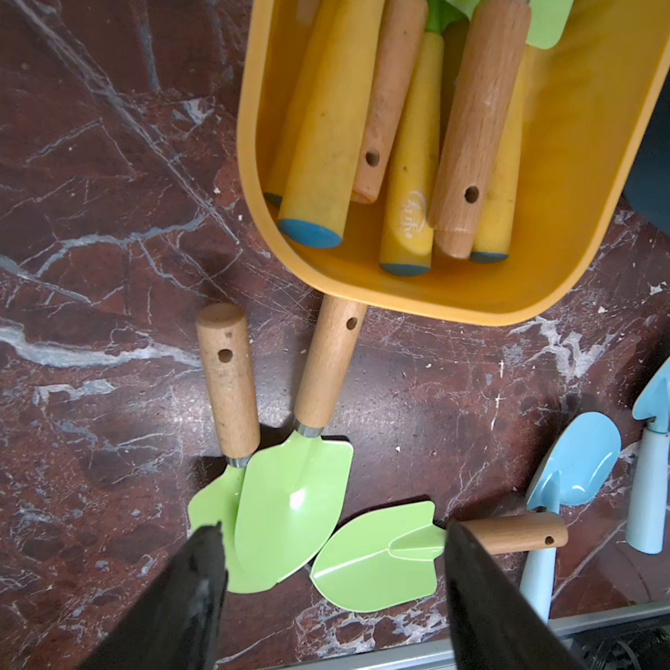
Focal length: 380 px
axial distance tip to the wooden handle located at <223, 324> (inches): 4
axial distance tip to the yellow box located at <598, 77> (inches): 6
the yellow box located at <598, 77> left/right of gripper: right
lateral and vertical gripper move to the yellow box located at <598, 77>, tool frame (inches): right by 5 and up by 4
